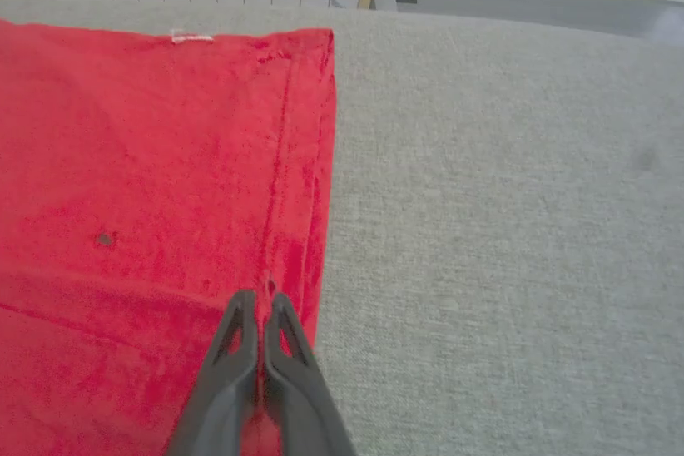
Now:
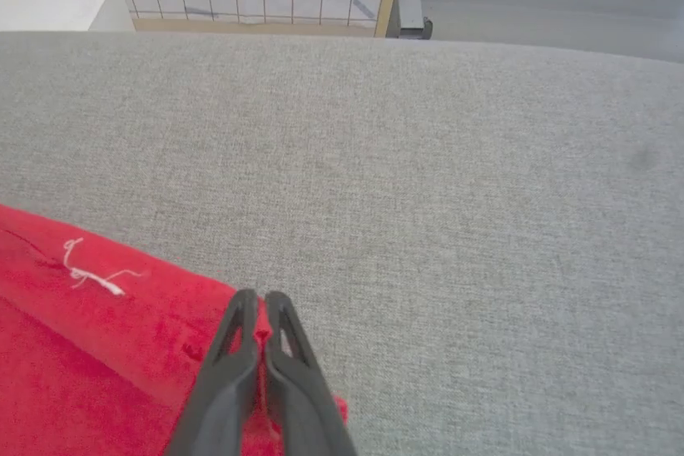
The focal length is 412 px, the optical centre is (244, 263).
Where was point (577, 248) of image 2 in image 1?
[561, 191]
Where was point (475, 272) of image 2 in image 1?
[460, 212]
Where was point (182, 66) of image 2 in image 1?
[158, 24]
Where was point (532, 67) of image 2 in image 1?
[509, 33]
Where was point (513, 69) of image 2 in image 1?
[490, 34]
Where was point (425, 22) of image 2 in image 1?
hidden
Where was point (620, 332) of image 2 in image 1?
[609, 270]
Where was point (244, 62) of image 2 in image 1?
[222, 22]
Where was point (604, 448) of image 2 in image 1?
[601, 383]
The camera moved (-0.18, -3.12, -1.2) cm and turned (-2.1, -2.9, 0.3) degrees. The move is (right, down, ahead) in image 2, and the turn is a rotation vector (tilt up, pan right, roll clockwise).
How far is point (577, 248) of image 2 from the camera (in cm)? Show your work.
In image 1: (561, 191)
Lens distortion: small
With the camera's turn undone = (561, 191) rotated by (2.1, 2.9, -0.3) degrees = (598, 170)
Disparity in y = 170 - 248 = -78 px
Pixels from centre = 170 - 263 = -93 px
Depth = (focal length × move down - pixels from centre × move ahead) / disparity = (412 × (-3.12) - (-93) × (-1.2)) / (-78) = (-1285.44 - 111.6) / (-78) = -1397.04 / (-78) = 17.9 cm
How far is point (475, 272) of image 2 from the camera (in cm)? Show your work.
In image 1: (460, 212)
Lens distortion: small
With the camera's turn undone = (460, 212) rotated by (2.1, 2.9, -0.3) degrees = (488, 194)
Disparity in y = 194 - 272 = -78 px
Pixels from centre = 194 - 263 = -69 px
Depth = (focal length × move down - pixels from centre × move ahead) / disparity = (412 × (-3.12) - (-69) × (-1.2)) / (-78) = (-1285.44 - 82.8) / (-78) = -1368.24 / (-78) = 17.5 cm
